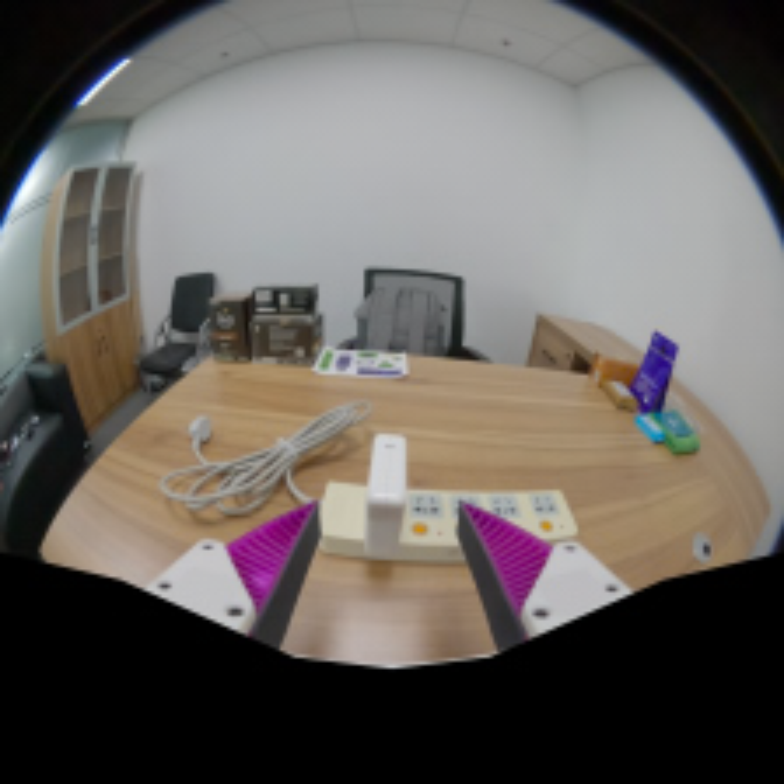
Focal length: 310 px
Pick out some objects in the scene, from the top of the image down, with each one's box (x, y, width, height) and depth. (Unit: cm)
- black office chair: [340, 266, 150, 94], 119.7 cm
- black office chair: [140, 273, 74, 119], 181.0 cm
- cardboard box: [252, 284, 66, 31], 56.1 cm
- gray backpack: [354, 287, 90, 70], 107.9 cm
- cardboard box: [210, 294, 42, 66], 56.6 cm
- cardboard box: [248, 315, 74, 53], 59.5 cm
- sticker sheet: [312, 346, 98, 32], 65.5 cm
- orange box: [588, 354, 52, 34], 64.5 cm
- white power adapter: [364, 434, 42, 126], 21.1 cm
- white power strip: [318, 483, 260, 81], 26.0 cm

